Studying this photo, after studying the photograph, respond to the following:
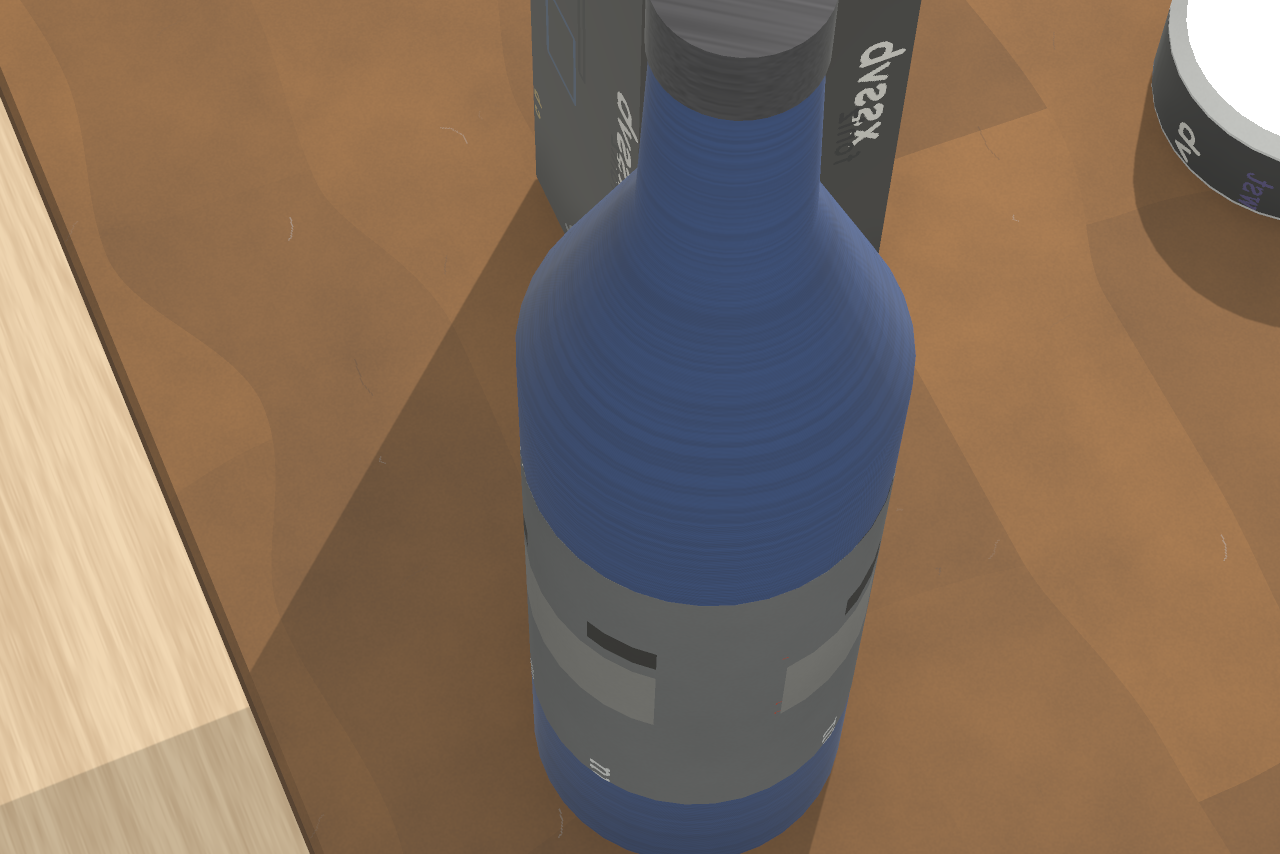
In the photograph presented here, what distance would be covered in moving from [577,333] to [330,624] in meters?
0.22

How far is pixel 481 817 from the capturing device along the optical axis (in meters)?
0.69

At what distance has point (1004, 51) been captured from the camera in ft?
2.62

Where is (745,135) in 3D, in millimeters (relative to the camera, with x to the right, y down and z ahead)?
(17, -46, 452)

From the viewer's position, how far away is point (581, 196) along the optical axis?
2.399 ft

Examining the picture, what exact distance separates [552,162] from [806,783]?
0.18 m

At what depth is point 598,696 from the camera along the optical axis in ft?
2.01

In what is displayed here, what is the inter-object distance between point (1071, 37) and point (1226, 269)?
0.276ft

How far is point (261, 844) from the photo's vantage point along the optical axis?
53.71 inches

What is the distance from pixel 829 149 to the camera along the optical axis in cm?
69.1

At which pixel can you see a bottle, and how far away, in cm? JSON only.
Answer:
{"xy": [708, 447], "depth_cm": 51.1}

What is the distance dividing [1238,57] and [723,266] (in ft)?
1.04

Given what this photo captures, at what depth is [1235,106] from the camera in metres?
0.75

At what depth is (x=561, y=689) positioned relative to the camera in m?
0.63

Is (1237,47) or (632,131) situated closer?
(632,131)

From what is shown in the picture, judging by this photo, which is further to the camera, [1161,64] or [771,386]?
[1161,64]

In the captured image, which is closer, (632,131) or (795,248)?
(795,248)

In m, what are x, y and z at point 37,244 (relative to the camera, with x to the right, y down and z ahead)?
(-0.321, -0.097, 1.519)
